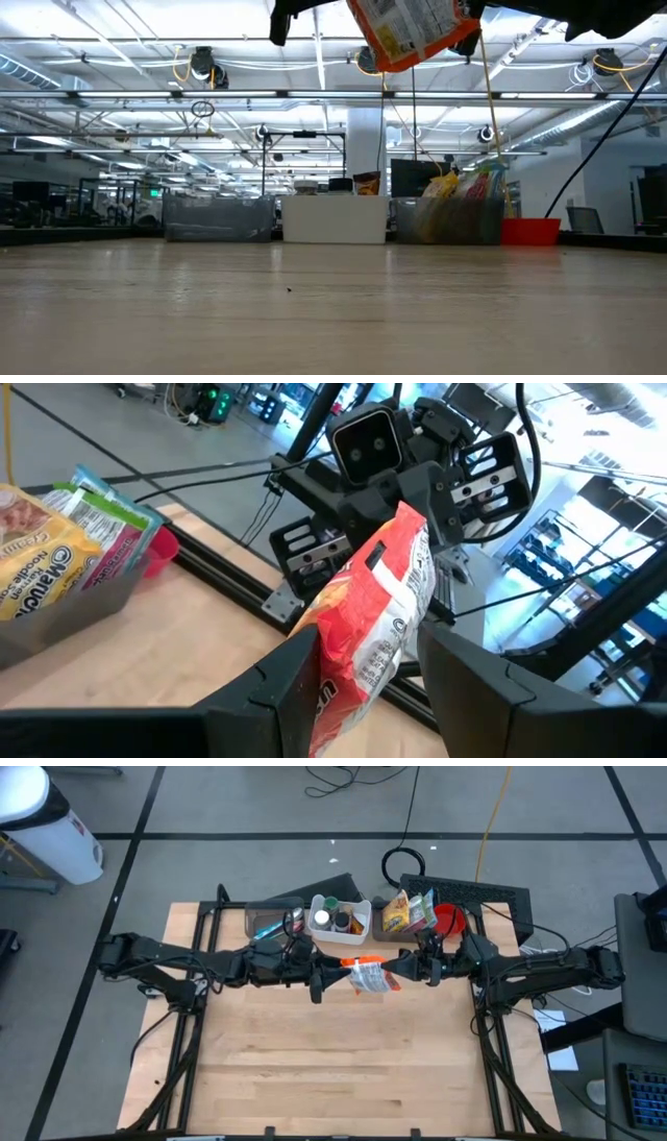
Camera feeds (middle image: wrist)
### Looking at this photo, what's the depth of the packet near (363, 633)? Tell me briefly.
4.2 in from the camera.

